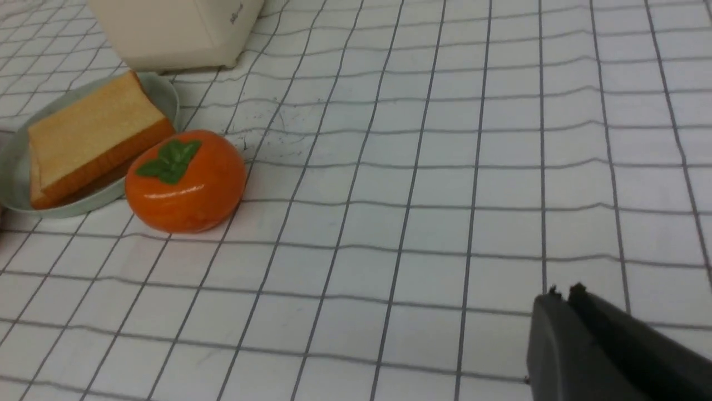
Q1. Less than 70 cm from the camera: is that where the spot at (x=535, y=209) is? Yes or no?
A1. yes

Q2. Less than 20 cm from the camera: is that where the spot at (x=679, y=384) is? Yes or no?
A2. yes

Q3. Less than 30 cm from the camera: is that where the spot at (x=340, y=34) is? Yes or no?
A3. no

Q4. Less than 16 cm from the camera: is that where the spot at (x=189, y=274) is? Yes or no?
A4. no

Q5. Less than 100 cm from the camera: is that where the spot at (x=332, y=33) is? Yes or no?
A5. yes

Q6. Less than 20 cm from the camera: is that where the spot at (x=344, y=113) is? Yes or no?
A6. no

